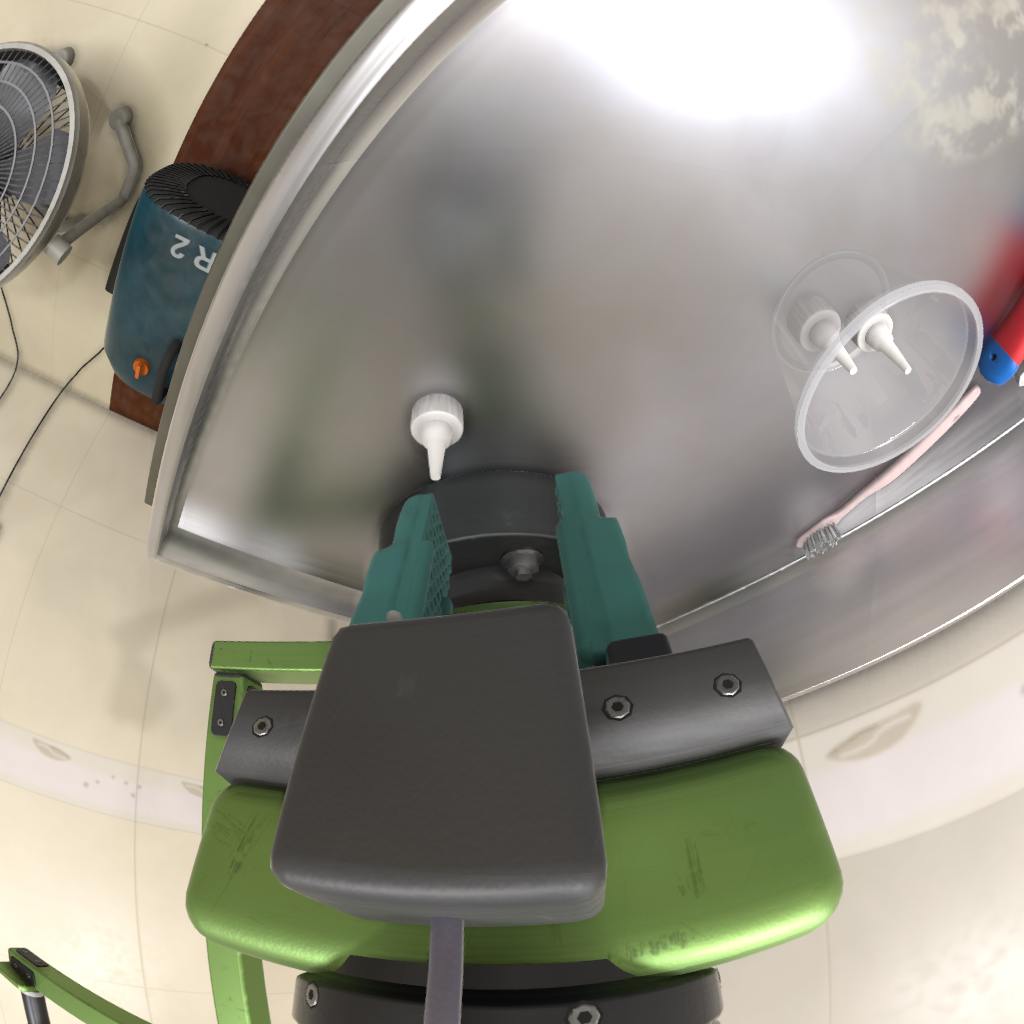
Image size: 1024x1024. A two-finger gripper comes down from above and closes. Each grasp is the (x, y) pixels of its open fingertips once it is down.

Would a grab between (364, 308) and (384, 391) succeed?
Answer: No

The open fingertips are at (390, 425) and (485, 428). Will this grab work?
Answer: Yes

